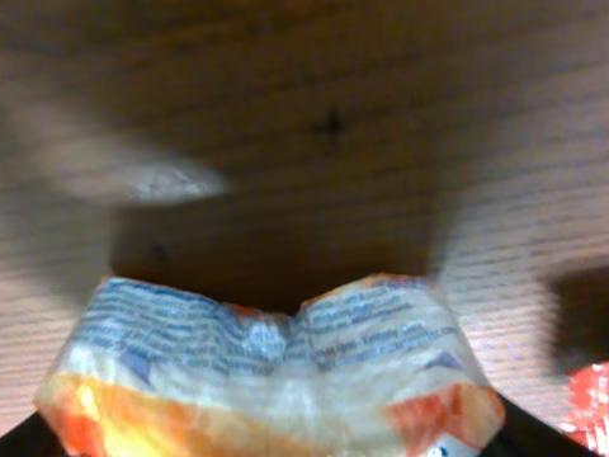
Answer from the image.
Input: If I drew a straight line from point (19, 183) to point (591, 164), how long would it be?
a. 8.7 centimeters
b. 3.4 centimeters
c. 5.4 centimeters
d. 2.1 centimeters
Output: a
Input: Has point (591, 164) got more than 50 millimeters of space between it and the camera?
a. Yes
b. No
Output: a
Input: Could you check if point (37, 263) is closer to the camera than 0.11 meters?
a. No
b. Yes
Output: b
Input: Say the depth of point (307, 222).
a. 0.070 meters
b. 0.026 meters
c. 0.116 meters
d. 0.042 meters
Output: a
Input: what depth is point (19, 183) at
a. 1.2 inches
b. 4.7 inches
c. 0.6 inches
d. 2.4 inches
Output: d
